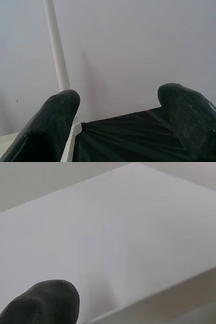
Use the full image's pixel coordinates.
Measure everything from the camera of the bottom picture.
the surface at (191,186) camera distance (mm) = 187
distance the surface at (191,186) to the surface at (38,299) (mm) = 144
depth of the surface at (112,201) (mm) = 195
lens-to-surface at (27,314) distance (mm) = 69
